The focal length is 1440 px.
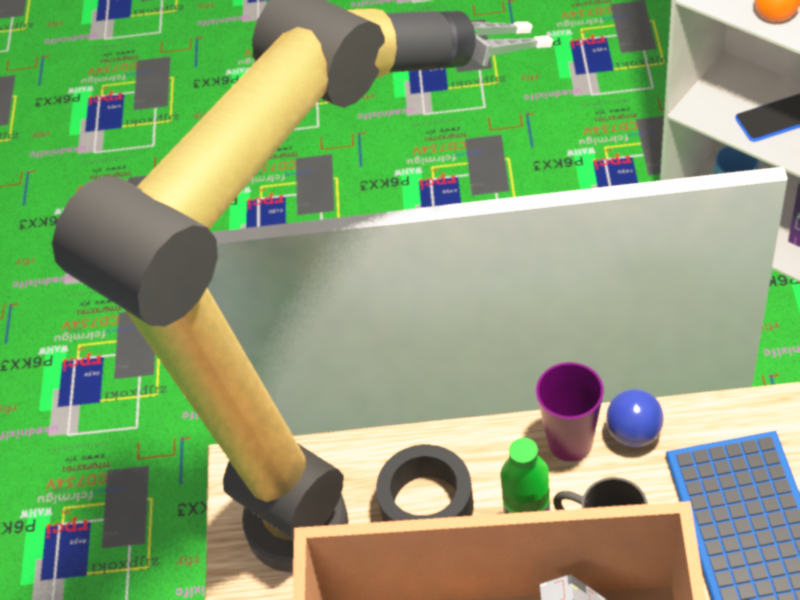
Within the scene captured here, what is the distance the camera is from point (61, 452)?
2645 millimetres

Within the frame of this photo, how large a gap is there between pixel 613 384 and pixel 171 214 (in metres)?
1.08

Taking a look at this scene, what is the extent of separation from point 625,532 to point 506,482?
140mm

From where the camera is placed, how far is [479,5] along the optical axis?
3.26 meters

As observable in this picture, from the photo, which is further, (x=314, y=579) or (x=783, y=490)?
(x=783, y=490)

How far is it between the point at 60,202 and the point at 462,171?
846 millimetres

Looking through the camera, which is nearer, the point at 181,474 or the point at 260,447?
the point at 260,447

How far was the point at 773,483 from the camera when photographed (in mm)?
1613

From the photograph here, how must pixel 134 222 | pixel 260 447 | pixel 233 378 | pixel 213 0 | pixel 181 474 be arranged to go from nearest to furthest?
pixel 134 222
pixel 233 378
pixel 260 447
pixel 181 474
pixel 213 0

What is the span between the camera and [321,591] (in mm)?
1541

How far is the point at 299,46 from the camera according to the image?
1.37 metres

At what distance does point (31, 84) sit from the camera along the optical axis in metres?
3.25

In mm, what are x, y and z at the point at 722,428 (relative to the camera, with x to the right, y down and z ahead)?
(377, 150, 1680)

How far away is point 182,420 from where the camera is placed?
8.727ft

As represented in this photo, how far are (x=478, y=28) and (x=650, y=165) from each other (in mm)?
1423

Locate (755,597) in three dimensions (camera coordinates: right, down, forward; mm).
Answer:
(380, 318, 1536)

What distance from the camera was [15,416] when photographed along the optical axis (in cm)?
270.4
